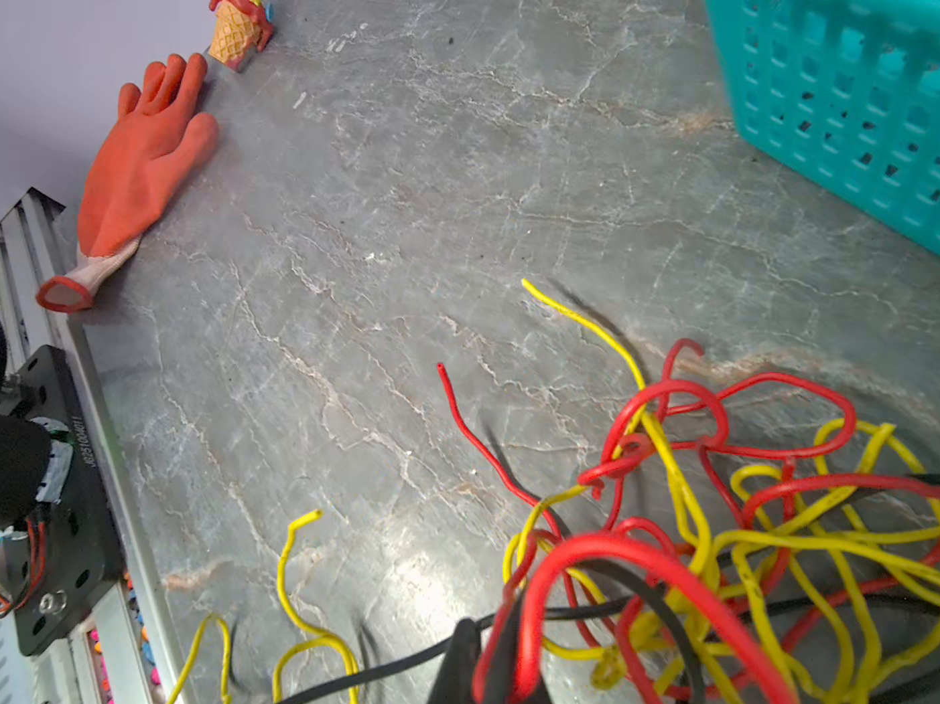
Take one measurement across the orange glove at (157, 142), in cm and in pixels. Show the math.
Actual size ≈ 19.6 cm
Endpoints: (101, 282), (193, 55)
Size in the image = √((193 − 101)² + (282 − 55)²) = 245 px
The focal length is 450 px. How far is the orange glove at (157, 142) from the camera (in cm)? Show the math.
Distance from the camera = focal length × actual size ÷ size in the image = 450 × 19.6 ÷ 245 = 36.0 cm
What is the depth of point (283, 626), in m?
0.206
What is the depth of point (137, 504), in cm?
26.5
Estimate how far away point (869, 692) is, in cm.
12.9
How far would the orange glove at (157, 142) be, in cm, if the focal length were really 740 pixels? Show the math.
Distance from the camera = focal length × actual size ÷ size in the image = 740 × 19.6 ÷ 245 = 59.2 cm
